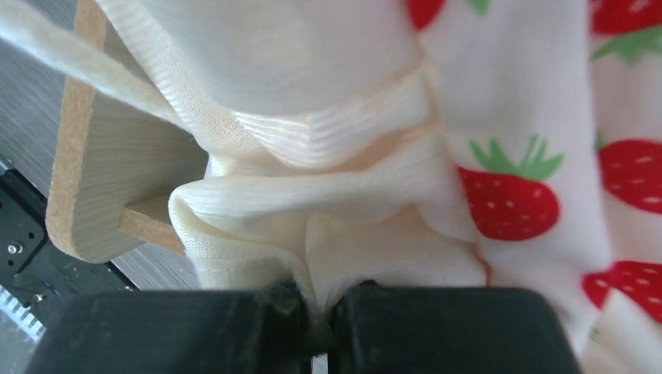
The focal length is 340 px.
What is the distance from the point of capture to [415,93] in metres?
0.072

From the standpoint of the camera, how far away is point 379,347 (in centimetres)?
3.1

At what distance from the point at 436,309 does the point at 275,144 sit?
0.051m

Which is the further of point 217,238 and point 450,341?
point 217,238

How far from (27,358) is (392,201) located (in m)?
0.456

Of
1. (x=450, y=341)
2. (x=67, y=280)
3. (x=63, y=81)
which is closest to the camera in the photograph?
(x=450, y=341)

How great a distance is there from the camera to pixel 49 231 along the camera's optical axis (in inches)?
5.48

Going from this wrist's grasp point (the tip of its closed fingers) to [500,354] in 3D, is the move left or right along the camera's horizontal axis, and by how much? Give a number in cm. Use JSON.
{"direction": "right", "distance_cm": 1.9}

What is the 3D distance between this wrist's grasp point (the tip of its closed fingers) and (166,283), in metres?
0.226

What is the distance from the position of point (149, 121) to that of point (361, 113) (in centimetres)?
12.5

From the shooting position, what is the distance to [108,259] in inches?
6.51

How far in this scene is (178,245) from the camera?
0.160 m

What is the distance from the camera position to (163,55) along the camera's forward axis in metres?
0.071

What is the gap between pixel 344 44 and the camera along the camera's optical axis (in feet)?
0.228

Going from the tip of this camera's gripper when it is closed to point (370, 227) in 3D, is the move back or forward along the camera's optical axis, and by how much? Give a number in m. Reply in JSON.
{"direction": "back", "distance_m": 0.071}

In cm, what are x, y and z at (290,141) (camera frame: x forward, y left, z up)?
(7.2, 0.8, 1.1)

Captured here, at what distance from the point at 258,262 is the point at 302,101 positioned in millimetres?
36

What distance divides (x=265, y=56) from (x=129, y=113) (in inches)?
4.08

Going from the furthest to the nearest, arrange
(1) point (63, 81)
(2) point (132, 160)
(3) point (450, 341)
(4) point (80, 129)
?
(1) point (63, 81) → (2) point (132, 160) → (4) point (80, 129) → (3) point (450, 341)

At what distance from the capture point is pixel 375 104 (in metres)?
0.072

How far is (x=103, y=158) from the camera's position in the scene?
13.8cm

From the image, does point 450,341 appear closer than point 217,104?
Yes

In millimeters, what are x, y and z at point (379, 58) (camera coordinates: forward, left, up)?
(71, -11, 28)

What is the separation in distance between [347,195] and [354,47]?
0.103 feet

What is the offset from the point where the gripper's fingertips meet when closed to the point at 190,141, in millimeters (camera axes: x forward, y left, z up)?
(46, 76, 47)

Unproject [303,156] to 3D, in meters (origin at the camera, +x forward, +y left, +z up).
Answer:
(0.073, 0.005, 0.008)
